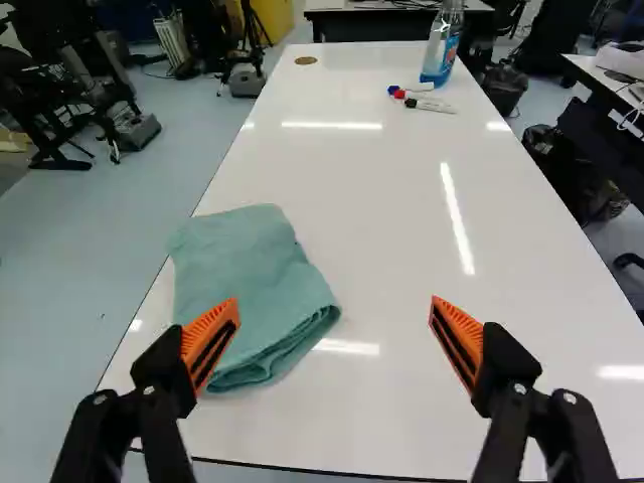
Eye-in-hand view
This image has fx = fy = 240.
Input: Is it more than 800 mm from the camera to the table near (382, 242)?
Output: no
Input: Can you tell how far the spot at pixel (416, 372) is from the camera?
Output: 226 mm
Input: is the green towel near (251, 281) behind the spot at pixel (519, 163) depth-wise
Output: no
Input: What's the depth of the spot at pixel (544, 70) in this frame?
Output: 2501 mm
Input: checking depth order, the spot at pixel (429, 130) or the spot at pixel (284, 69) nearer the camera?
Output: the spot at pixel (429, 130)
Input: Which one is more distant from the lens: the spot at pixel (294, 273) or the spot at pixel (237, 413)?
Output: the spot at pixel (294, 273)
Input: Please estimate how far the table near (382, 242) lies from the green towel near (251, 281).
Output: 176 mm
